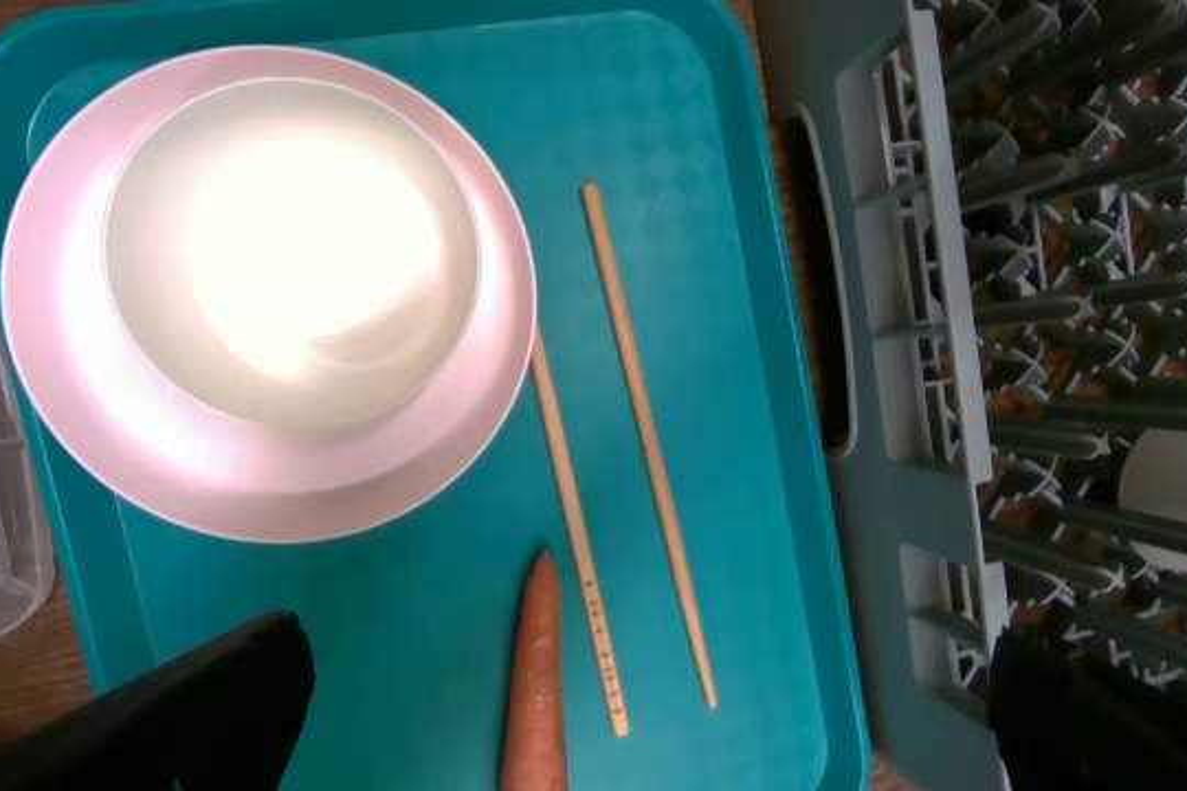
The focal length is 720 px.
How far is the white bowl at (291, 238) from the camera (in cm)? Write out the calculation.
True size ~ 13.5 cm
Opposite edges: (236, 416), (346, 89)
Size in the image = sqrt((346 - 236)**2 + (416 - 89)**2) = 345 px
Depth = focal length * true size / size in the image = 720 * 13.5 / 345 = 28.2 cm
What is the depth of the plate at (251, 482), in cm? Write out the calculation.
True size ~ 18.4 cm
Opposite edges: (268, 47), (268, 541)
Size in the image = 541 - 47 = 494 px
Depth = focal length * true size / size in the image = 720 * 18.4 / 494 = 26.8 cm
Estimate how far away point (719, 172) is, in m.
0.321
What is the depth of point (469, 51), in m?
0.296
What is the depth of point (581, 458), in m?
0.311
